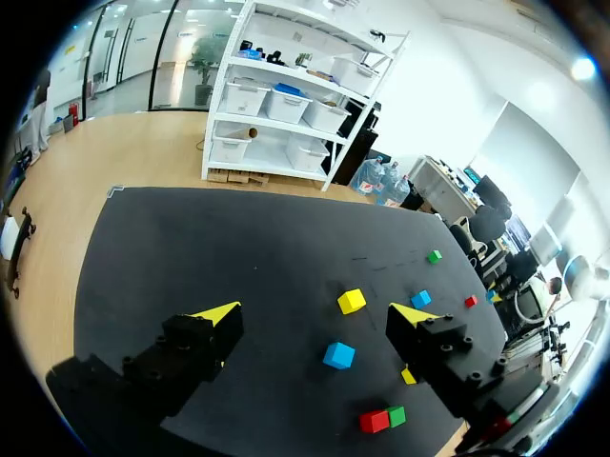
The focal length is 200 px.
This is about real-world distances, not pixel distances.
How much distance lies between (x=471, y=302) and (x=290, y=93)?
149.0cm

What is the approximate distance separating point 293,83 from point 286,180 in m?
0.898

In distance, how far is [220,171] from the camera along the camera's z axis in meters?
1.433

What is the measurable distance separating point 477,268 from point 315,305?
5.247 ft

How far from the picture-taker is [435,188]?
285.7 cm

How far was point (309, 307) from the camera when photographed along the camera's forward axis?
0.973ft

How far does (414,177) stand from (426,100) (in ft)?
3.825

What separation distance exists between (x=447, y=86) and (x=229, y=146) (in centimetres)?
266.4

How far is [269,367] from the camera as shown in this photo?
21.1 cm

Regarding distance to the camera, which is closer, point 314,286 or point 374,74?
point 314,286

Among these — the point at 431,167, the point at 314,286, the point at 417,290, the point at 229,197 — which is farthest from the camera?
the point at 431,167

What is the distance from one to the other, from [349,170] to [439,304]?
1.757 metres

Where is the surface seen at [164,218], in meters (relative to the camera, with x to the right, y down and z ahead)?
(-0.260, -0.025, 0.278)

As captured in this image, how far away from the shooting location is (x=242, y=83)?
3.229 feet

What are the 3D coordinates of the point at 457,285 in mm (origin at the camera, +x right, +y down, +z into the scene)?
(465, 171, 516)

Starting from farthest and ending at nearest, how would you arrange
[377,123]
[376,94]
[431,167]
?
1. [431,167]
2. [377,123]
3. [376,94]

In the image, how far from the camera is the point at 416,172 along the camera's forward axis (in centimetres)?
253.2

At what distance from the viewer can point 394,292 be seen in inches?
15.29

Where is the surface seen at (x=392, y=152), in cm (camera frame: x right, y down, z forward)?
(99.9, -102.4, 228.8)

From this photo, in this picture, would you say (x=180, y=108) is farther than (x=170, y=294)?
Yes

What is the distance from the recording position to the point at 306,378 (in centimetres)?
21.8

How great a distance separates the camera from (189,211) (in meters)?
0.311
